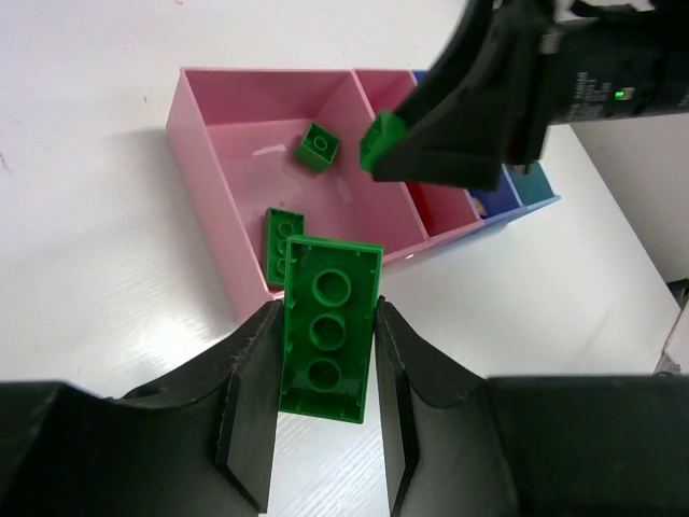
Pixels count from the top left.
The z-distance from the camera to the spot at (412, 224) is 13.7 inches.
The distance between the lens and the spot at (361, 353) is 5.7 inches.
Measured from the camera, the closer of the spot at (85, 387) and the spot at (351, 121) is the spot at (85, 387).
Between the spot at (478, 184) and the spot at (665, 178), the object deeper in the scene is the spot at (665, 178).
